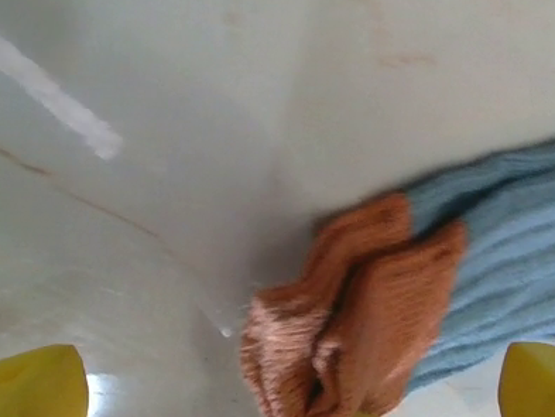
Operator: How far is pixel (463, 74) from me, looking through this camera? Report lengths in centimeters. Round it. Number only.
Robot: 9
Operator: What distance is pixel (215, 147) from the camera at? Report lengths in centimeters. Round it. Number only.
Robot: 8
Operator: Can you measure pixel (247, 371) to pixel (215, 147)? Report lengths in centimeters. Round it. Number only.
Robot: 6
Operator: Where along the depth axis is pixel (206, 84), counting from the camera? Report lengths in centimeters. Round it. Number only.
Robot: 8
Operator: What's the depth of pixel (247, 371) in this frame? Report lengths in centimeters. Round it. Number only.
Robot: 12
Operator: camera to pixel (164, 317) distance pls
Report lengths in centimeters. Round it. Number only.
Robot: 11
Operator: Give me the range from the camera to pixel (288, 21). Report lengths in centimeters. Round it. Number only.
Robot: 7
